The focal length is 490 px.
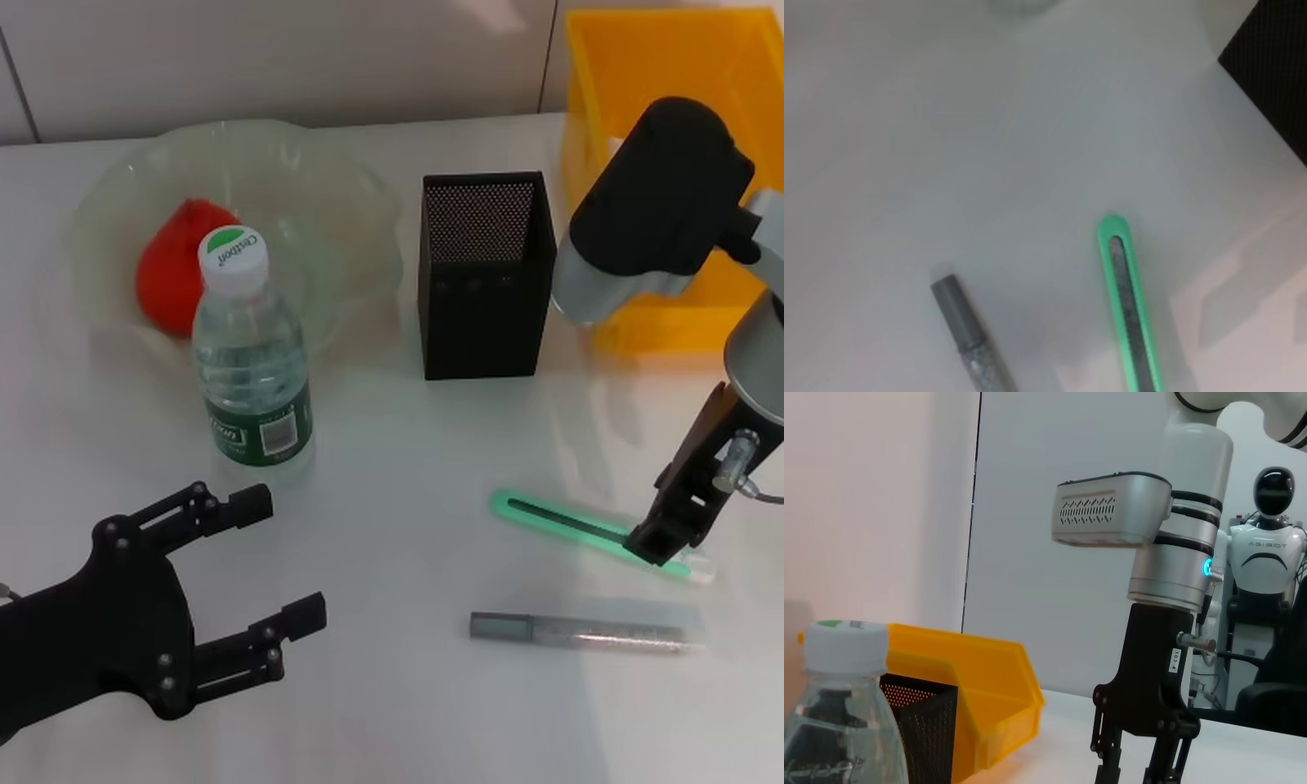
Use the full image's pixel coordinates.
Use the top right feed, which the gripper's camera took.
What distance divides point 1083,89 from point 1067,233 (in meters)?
0.07

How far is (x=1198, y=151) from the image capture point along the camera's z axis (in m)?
0.24

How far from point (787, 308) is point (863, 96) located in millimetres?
105

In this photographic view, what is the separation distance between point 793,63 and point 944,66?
0.246 feet

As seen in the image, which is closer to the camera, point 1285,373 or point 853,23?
point 1285,373

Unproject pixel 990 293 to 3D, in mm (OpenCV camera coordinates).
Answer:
(-27, 44, 226)

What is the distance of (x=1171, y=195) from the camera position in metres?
0.23

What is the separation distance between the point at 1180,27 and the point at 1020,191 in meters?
0.12

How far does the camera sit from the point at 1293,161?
0.24 metres

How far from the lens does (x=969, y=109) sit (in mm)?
242

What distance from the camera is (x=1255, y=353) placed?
221mm

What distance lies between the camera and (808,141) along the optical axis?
24.0 centimetres

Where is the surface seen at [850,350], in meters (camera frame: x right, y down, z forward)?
(-0.089, 0.068, 0.221)

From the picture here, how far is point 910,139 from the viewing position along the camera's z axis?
23.9 centimetres

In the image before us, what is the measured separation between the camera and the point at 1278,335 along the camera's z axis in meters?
0.22

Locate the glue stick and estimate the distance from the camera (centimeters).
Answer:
(971, 340), 21.5 centimeters

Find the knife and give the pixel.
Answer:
(1130, 302)
